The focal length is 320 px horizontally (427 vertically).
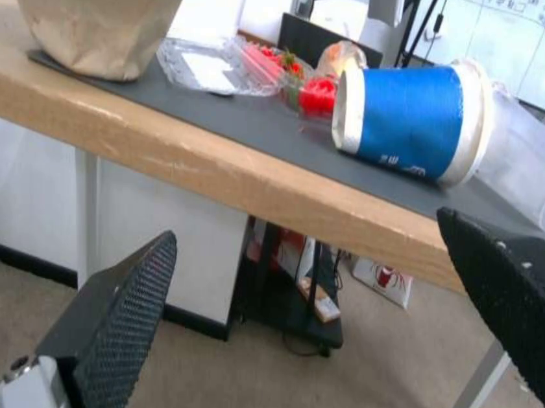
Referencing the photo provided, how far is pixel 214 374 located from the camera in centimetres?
97.1

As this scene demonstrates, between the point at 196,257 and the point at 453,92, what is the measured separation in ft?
2.797

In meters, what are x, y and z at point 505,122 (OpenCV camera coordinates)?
(0.240, -0.064, 0.319)

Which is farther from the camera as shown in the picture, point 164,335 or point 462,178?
point 164,335

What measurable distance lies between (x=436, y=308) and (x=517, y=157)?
155.1 cm

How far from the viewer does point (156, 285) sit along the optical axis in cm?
9.9

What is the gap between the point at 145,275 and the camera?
0.304 feet

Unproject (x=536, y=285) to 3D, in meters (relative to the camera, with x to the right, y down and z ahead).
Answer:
(0.061, 0.014, 0.072)

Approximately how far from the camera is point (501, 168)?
31.2 cm

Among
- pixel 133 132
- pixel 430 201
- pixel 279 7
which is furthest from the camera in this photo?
pixel 279 7

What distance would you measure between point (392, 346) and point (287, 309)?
505mm

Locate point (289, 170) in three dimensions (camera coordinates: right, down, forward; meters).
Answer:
(0.012, -0.016, 0.210)

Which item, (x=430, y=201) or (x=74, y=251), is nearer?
(x=430, y=201)

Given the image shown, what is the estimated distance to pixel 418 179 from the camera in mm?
282

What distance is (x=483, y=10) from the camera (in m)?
2.233

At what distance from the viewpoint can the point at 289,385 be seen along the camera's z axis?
102.6cm

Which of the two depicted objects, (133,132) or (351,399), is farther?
(351,399)

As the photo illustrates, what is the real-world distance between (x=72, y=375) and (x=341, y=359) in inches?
48.10

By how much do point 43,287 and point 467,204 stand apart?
3.892 ft

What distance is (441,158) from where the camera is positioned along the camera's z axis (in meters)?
0.258

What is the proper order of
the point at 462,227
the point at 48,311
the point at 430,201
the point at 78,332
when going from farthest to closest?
the point at 48,311, the point at 430,201, the point at 462,227, the point at 78,332

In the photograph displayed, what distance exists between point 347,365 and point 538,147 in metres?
1.002

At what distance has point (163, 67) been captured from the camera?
11.42 inches
